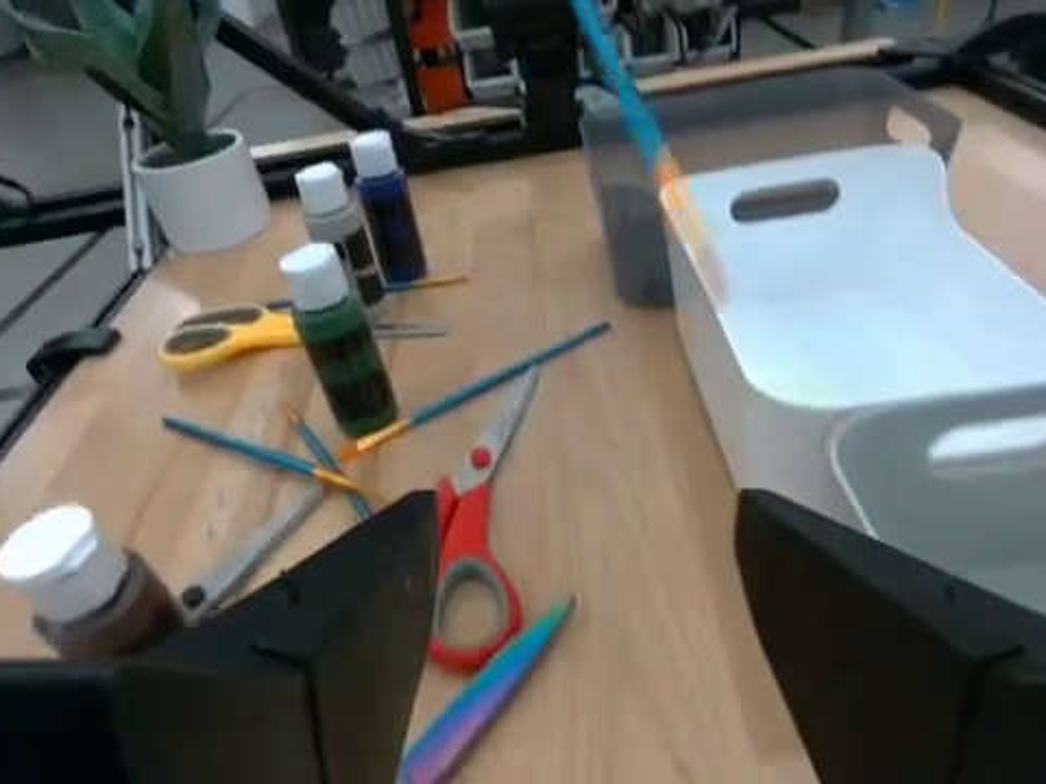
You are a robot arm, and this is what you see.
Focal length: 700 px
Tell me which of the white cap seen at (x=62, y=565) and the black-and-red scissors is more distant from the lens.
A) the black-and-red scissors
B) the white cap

A) the black-and-red scissors

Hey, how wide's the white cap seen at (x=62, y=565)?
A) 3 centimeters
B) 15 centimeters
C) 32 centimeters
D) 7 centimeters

A) 3 centimeters

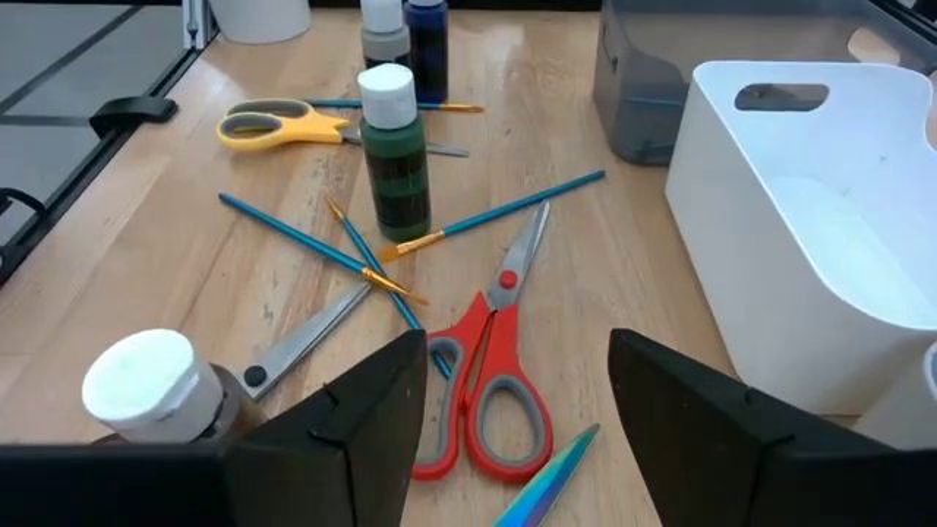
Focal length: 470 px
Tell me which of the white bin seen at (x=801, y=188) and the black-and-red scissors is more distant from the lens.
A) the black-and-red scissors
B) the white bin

B) the white bin

